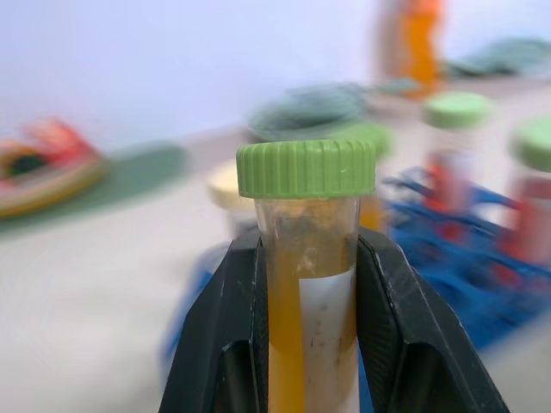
farther one between the point at (x=443, y=129) and the green cap at pixel (x=306, y=170)	the point at (x=443, y=129)
less depth (the point at (x=329, y=378) vs the point at (x=508, y=305))	the point at (x=329, y=378)
the point at (x=439, y=232) depth beyond the point at (x=293, y=298)	13.9 cm
range the green cap at pixel (x=306, y=170) to the point at (x=329, y=378)	5.3 cm
